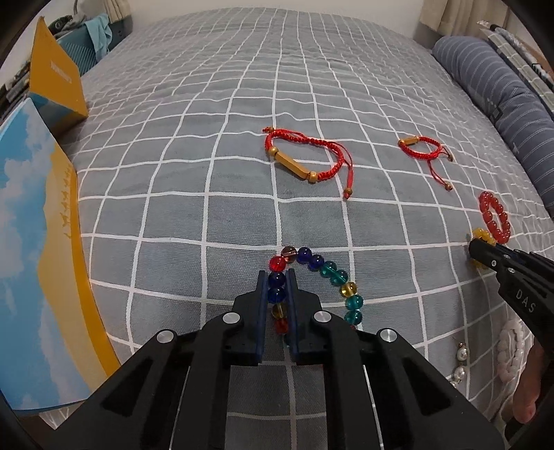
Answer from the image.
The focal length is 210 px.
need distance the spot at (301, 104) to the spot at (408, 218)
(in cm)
roughly 17 cm

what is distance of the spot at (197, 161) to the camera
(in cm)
roughly 16 cm

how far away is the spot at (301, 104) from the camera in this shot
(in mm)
roughly 216 mm

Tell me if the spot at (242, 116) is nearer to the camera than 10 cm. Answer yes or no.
no

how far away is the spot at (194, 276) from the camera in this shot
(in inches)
roughly 5 in

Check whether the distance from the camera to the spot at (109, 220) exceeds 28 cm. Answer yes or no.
no

